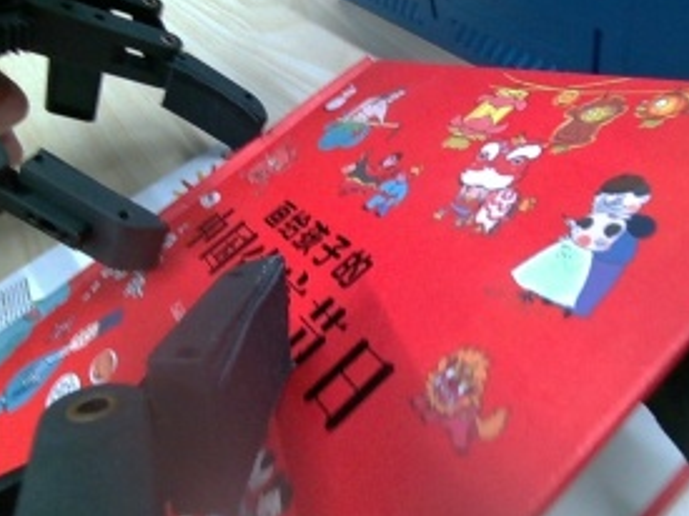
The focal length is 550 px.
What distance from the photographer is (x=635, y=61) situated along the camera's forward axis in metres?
0.15

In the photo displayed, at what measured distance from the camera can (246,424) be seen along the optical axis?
0.255 ft

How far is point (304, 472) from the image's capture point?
0.08m

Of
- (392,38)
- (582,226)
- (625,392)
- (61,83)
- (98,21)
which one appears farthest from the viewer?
(392,38)

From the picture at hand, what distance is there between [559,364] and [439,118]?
101 millimetres

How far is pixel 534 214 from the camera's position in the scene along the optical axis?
0.09m

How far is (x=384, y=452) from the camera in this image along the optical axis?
0.07 m

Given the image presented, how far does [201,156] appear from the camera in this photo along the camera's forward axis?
9.71 inches

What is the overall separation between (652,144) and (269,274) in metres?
0.07

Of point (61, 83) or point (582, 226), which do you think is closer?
point (582, 226)

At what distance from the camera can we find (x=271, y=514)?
0.256 ft

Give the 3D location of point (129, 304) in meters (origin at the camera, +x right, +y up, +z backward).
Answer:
(-0.064, -0.014, -0.170)

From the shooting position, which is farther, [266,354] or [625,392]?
[266,354]

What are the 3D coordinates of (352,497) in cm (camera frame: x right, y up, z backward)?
(0.1, -3.3, -7.5)

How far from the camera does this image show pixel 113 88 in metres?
0.31

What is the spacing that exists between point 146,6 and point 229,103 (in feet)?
0.17

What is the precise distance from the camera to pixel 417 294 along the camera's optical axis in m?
0.09

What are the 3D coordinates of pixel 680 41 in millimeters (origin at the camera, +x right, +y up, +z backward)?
(91, 59, -138)

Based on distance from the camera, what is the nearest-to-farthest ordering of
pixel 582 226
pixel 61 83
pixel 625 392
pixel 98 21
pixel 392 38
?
pixel 625 392 → pixel 582 226 → pixel 98 21 → pixel 61 83 → pixel 392 38

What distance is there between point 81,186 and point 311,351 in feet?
0.32

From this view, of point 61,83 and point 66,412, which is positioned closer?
point 66,412

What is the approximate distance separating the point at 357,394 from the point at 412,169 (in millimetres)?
66

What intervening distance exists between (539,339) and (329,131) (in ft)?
0.43
